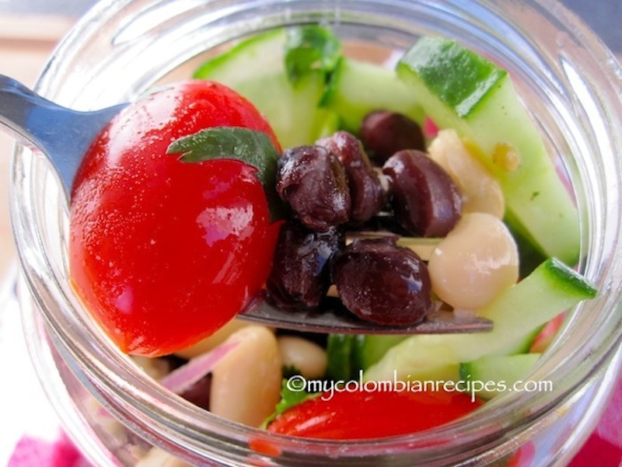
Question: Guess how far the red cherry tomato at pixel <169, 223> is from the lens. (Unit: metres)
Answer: 0.12 metres.

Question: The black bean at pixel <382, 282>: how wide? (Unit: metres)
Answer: 0.01 metres.

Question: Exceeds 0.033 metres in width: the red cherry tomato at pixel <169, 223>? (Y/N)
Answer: N.

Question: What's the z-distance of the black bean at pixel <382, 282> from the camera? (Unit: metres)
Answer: 0.13 metres.

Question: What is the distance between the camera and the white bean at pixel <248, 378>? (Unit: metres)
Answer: 0.14 metres.

